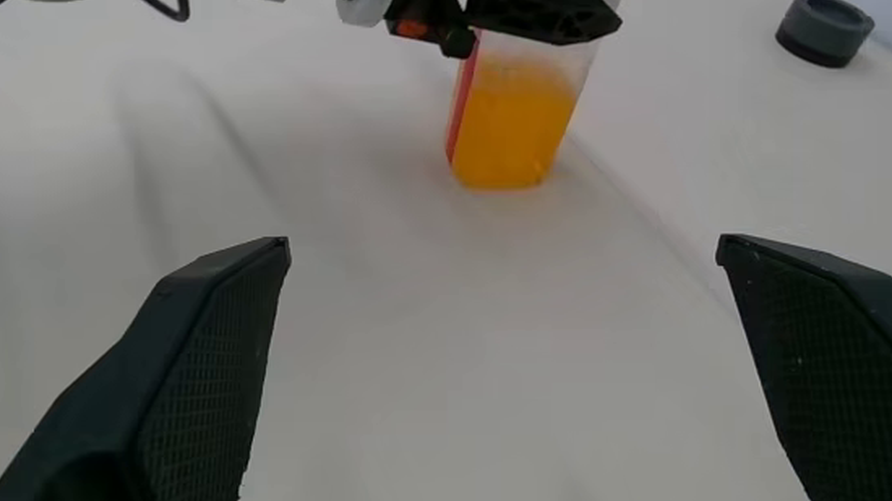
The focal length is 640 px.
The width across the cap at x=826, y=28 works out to 5.7 cm.
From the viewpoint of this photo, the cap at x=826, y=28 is 47.9 cm away.
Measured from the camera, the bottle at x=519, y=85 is 28.8 cm away.
